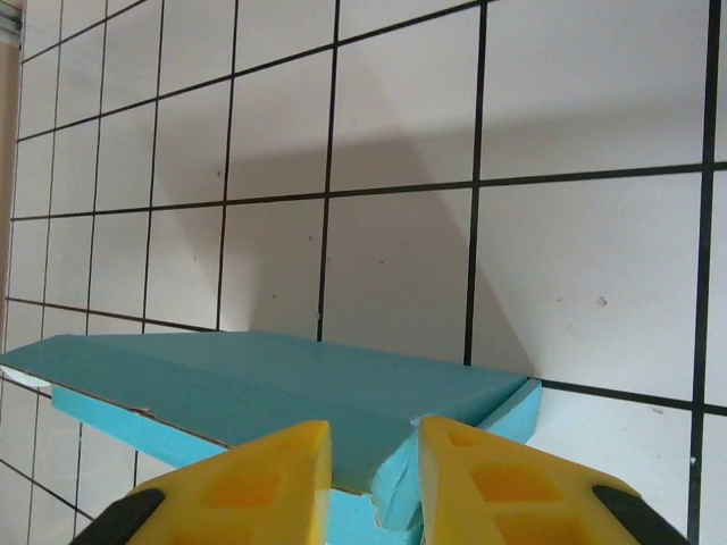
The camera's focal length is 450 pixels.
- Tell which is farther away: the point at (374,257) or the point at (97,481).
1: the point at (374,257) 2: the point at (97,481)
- 2
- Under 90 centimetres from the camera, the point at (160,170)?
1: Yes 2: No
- 1
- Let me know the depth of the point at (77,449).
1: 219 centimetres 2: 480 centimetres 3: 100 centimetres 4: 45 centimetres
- 4
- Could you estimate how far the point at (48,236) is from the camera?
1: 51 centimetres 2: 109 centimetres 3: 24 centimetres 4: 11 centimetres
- 1
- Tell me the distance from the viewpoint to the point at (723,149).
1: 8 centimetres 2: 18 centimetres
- 2
